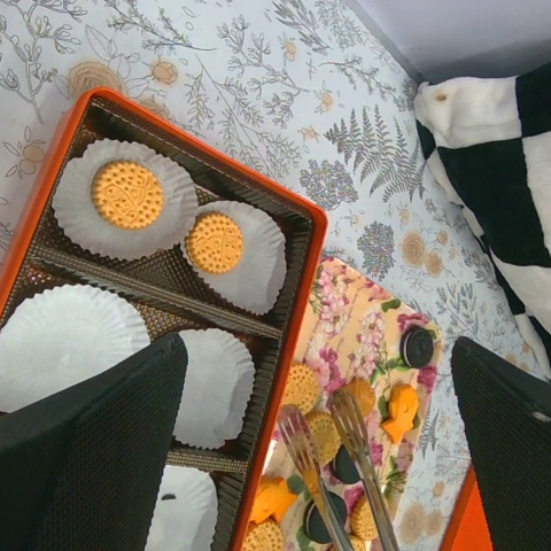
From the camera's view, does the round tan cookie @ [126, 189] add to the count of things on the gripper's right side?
No
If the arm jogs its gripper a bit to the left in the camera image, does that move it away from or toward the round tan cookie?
Toward
